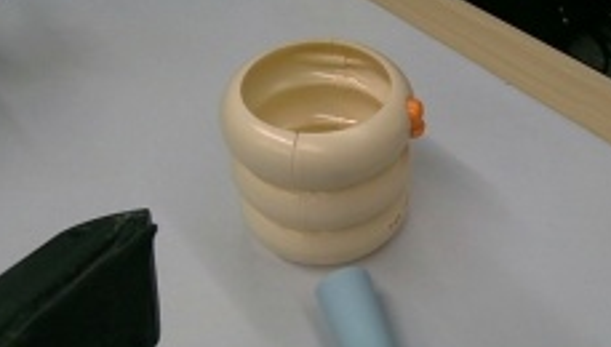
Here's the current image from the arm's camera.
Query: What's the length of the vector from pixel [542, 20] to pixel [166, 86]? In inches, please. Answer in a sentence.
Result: That's roughly 50.6 inches.
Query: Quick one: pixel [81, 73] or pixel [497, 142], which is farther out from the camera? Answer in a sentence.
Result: It would be pixel [81, 73].
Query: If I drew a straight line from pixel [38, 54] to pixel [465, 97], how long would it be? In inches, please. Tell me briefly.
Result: 14.0 inches or so.
